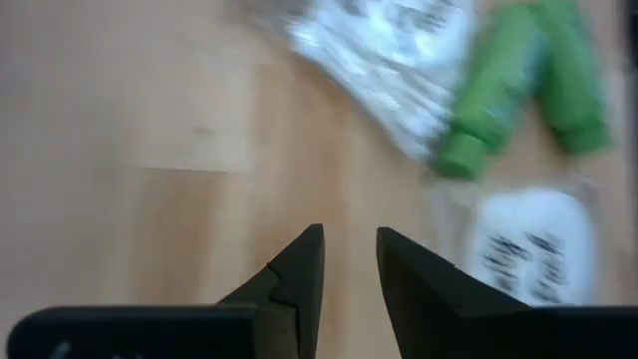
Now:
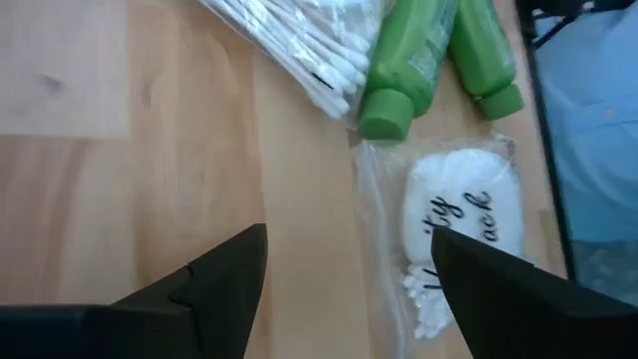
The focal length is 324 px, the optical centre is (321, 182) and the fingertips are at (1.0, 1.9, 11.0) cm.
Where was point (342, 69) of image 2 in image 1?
[422, 117]
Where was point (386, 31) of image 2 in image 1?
[472, 79]
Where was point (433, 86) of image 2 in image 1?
[508, 130]
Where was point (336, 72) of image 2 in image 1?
[416, 120]
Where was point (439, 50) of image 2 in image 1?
[518, 94]
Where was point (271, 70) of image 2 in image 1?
[364, 120]
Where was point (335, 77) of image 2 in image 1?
[415, 124]
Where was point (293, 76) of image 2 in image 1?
[381, 125]
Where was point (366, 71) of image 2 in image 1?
[444, 119]
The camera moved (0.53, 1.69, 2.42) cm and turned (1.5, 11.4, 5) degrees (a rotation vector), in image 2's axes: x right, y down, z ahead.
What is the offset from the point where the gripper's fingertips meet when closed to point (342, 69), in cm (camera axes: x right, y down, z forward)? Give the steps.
In image 1: (422, 117)
Lens distortion: small
Without the rotation = (422, 117) rotated by (-1.5, -11.4, -5) degrees = (349, 123)
Disparity in y = 123 - 69 = 54 px
Pixels from centre = 123 - 182 = -59 px
Depth = (focal length · move down - pixels from centre · move ahead) / disparity = (324 · 1.69 - (-59) · 2.42) / 54 = (547.56 - (-142.78)) / 54 = 690.34 / 54 = 12.8 cm
Right of the camera = (x - centre x) · depth / focal length = (342 - 321) · 12.8 / 324 = 0.8 cm
Down from the camera = (y - centre y) · depth / focal length = (69 - 182) · 12.8 / 324 = -4.5 cm
Offset = (right, down, depth) - fingertips = (0.8, -4.5, 12.8) - (1.0, 1.9, 11.0) = (-0.2, -6.4, 1.8) cm
Would closing now pinch that exact spot? no
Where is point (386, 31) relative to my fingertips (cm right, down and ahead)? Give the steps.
In image 1: (472, 79)
Lens distortion: small
Without the rotation = (472, 79) rotated by (-1.5, -11.4, -5) degrees = (390, 85)
Disparity in y = 85 - 31 = 54 px
Pixels from centre = 85 - 182 = -97 px
Depth = (focal length · move down - pixels from centre · move ahead) / disparity = (324 · 1.69 - (-97) · 2.42) / 54 = (547.56 - (-234.74)) / 54 = 782.3 / 54 = 14.5 cm
Right of the camera = (x - centre x) · depth / focal length = (386 - 321) · 14.5 / 324 = 2.9 cm
Down from the camera = (y - centre y) · depth / focal length = (31 - 182) · 14.5 / 324 = -6.8 cm
Offset = (right, down, depth) - fingertips = (2.9, -6.8, 14.5) - (1.0, 1.9, 11.0) = (1.9, -8.7, 3.5) cm
Would closing now pinch that exact spot? no
